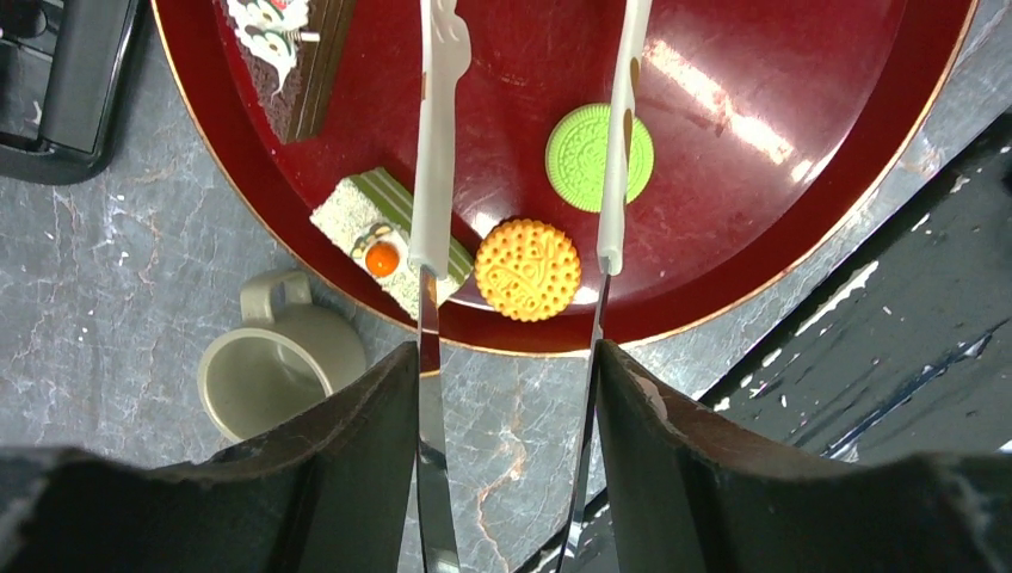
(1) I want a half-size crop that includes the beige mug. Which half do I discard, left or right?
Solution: Right.
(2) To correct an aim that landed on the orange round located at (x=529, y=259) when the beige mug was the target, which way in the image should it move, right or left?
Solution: Left.
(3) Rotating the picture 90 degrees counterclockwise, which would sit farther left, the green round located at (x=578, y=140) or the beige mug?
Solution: The green round.
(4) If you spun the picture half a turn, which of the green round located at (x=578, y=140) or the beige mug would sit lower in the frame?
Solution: The green round.
